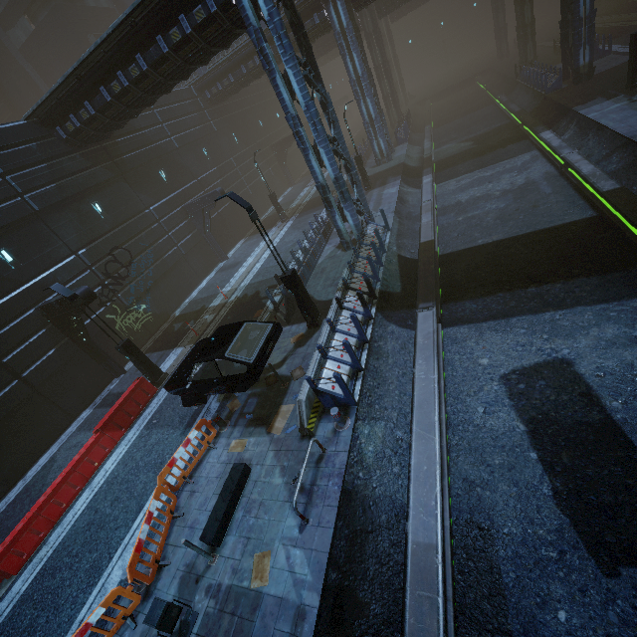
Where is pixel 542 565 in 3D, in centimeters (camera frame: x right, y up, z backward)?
(394, -434, -559)

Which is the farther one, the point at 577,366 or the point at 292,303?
the point at 292,303

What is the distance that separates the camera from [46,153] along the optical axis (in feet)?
53.3

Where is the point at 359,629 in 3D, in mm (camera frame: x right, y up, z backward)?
(739, -5566, -5699)

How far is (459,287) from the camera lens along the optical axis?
12.4 meters

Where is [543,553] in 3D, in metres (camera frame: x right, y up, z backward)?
(4.03, -4.21, -5.70)

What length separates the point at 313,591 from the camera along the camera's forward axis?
229 inches

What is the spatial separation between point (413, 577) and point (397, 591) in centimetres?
80

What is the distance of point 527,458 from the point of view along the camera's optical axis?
695 cm

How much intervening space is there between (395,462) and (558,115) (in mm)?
24176

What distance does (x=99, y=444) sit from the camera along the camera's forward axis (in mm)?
11789

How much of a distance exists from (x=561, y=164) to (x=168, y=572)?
22290 mm

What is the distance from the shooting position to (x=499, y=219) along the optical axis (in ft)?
48.8

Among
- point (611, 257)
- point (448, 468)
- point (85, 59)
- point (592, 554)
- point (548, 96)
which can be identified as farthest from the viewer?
point (548, 96)

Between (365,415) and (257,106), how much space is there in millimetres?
38517

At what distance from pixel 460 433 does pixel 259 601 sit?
18.6 feet

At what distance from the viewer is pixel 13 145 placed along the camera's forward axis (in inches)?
597

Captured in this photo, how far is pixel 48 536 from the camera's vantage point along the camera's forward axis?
9.99 m

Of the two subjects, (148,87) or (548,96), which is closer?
(148,87)

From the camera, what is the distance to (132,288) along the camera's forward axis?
19.0 meters

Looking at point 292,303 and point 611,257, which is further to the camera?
point 292,303

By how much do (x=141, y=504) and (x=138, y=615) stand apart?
294 centimetres

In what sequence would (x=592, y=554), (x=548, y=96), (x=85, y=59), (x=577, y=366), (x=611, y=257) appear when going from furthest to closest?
(x=548, y=96) → (x=85, y=59) → (x=611, y=257) → (x=577, y=366) → (x=592, y=554)
